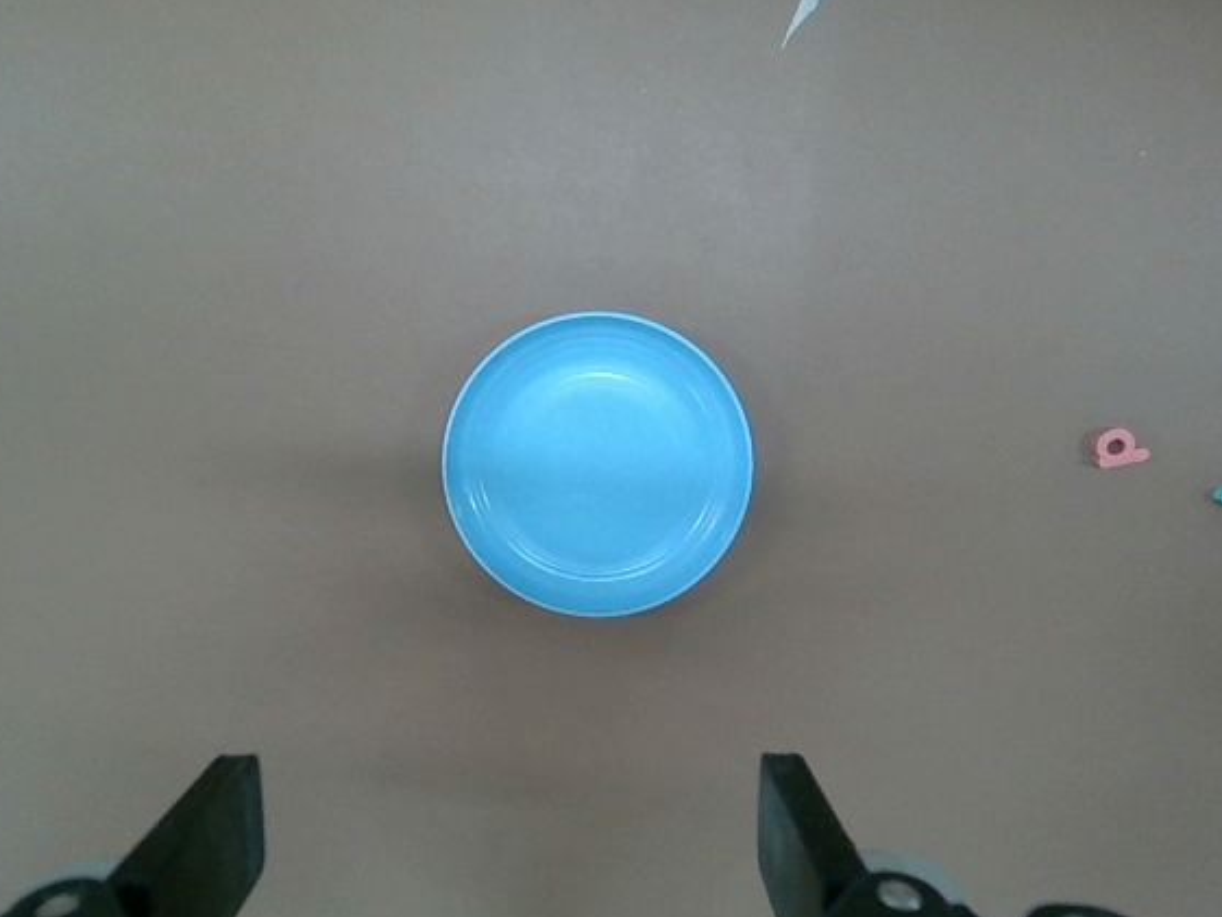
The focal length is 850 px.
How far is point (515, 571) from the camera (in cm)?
55.6
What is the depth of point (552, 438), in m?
0.556
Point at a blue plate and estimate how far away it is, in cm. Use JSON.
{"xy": [595, 438], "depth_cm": 55.5}
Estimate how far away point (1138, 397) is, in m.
0.540
